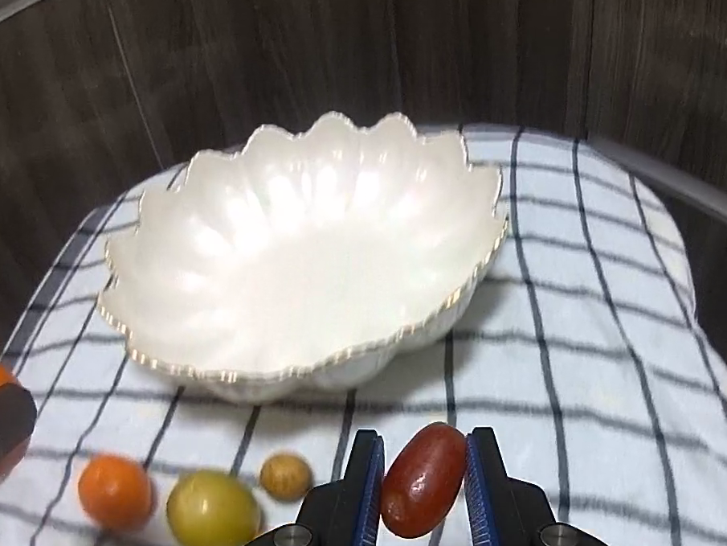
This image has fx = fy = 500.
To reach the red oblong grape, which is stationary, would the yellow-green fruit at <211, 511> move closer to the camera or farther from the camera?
closer
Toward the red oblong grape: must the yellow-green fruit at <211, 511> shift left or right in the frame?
right
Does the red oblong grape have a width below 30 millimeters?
Yes
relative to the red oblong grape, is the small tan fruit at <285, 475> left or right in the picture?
left
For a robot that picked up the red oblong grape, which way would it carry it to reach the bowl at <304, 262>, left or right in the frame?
left
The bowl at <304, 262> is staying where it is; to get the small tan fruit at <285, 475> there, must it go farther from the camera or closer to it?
farther
